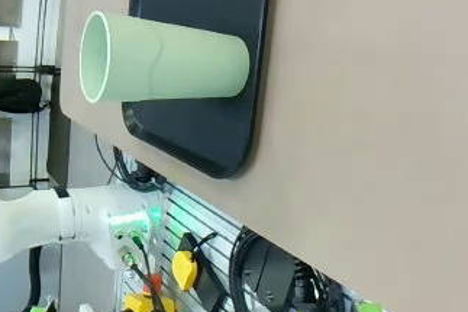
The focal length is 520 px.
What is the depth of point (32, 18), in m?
4.175
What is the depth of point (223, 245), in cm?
85.7
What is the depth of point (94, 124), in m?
0.963
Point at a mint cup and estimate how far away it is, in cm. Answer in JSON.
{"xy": [163, 60], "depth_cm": 47.4}
